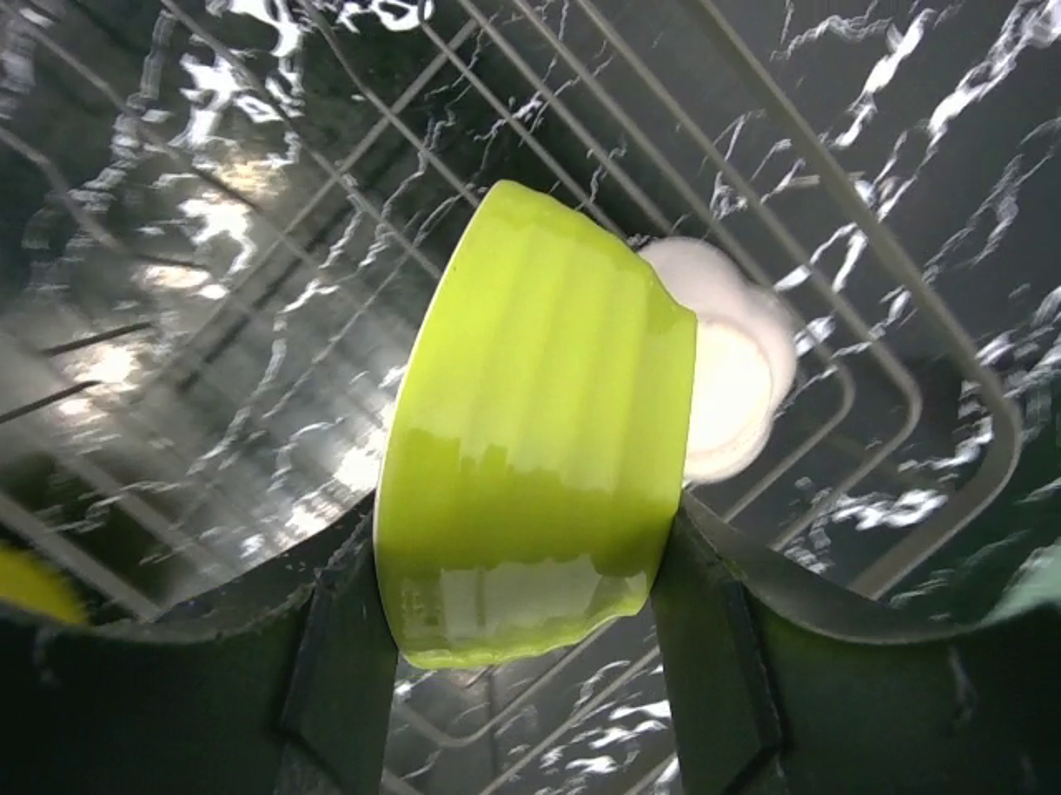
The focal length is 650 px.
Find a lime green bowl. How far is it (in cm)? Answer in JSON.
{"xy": [528, 492], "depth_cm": 10.4}
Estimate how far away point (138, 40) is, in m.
0.243
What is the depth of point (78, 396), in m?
0.276
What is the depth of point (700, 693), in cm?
9.9
